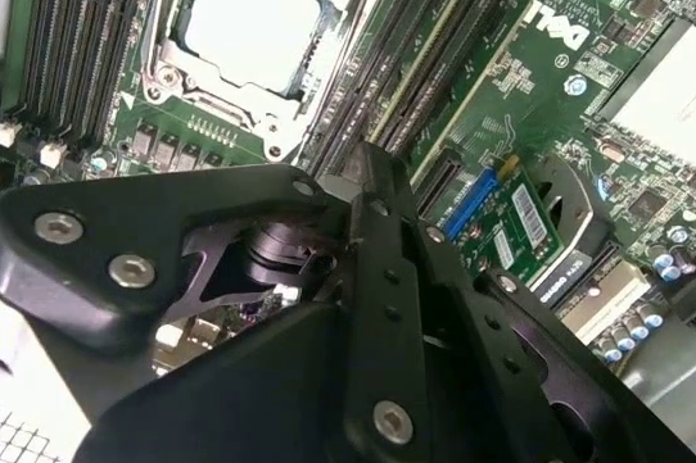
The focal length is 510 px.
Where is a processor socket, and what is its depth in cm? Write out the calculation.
Location: (263, 0)
Opposite edges: (151, 4), (352, 46)
Size in the image = sqrt((352 - 151)**2 + (46 - 4)**2) = 205 px
Actual size ~ 7.8 cm
Depth = focal length * actual size / size in the image = 510 * 7.8 / 205 = 19.4 cm
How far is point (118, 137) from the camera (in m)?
0.227
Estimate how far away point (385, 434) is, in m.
0.061
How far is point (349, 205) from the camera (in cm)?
12.6
